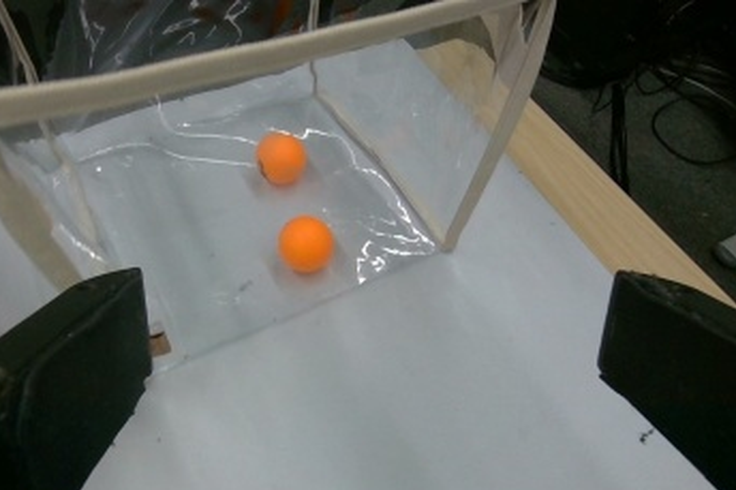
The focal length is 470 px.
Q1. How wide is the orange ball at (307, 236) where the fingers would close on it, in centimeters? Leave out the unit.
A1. 4.0

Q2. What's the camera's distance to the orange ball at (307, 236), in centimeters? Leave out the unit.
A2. 32.5

